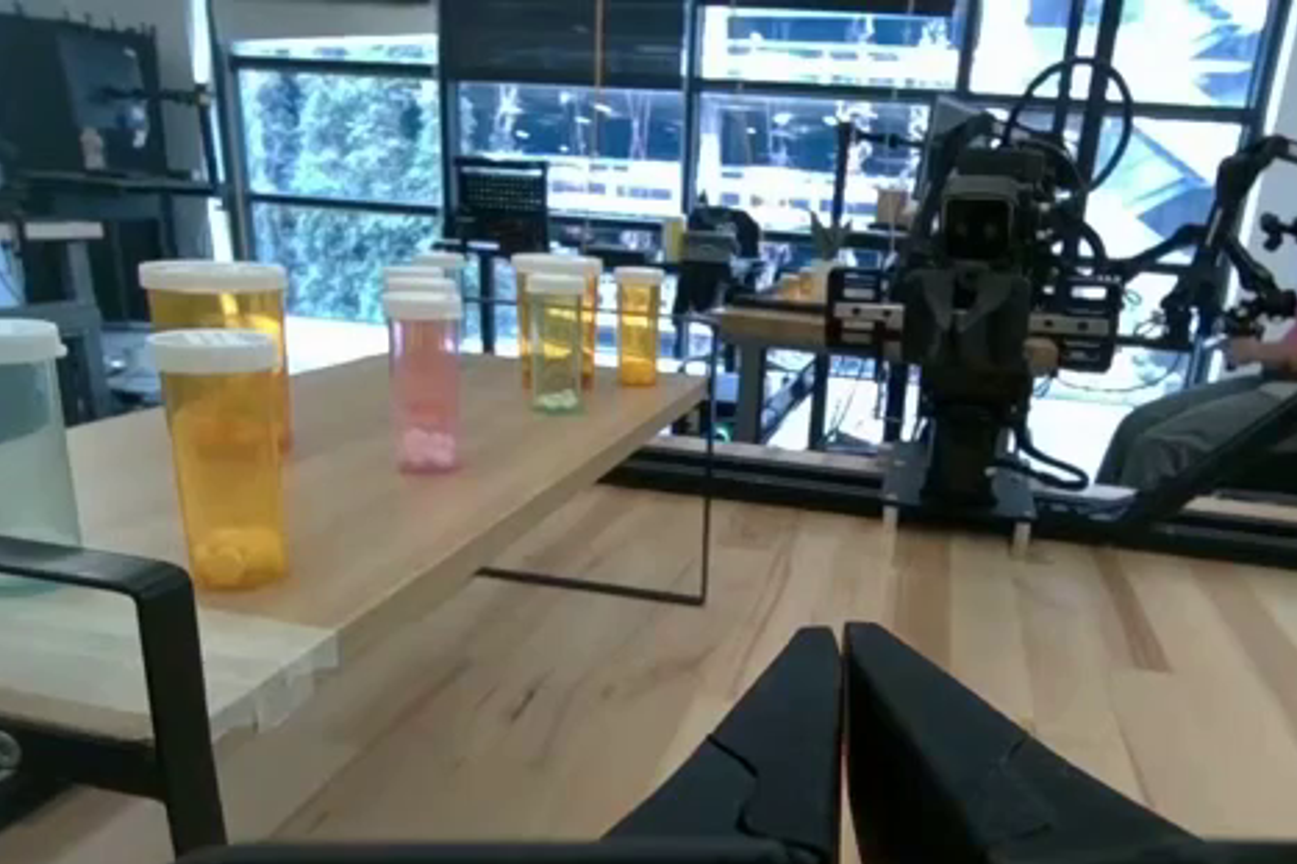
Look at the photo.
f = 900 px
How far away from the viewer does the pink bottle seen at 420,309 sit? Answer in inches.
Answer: 12.1 in or so.
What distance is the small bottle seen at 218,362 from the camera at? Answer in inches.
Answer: Depth: 8.2 in.
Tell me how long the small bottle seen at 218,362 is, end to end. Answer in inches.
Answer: Looks like 2.5 in.
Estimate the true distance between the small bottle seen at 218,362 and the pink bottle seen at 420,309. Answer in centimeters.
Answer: It comes to 10.6 cm.
